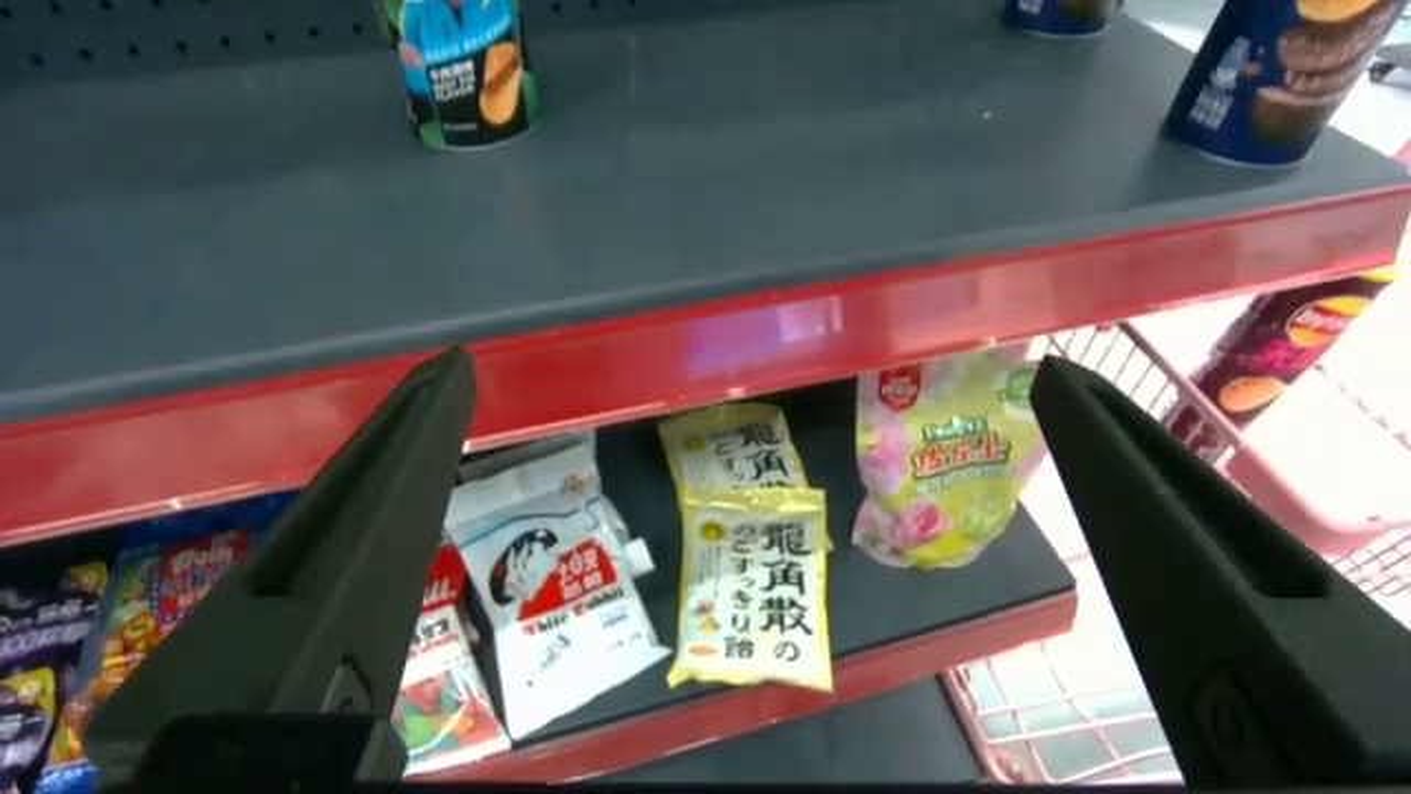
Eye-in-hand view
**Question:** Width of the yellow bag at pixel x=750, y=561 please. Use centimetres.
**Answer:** 12cm.

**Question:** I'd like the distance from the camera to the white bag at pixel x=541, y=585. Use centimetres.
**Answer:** 60cm.

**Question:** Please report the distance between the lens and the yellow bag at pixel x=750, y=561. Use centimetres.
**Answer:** 64cm.

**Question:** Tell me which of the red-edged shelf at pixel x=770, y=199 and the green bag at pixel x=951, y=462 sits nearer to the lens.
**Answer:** The red-edged shelf.

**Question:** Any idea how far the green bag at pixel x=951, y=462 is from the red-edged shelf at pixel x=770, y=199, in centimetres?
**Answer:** 35cm.

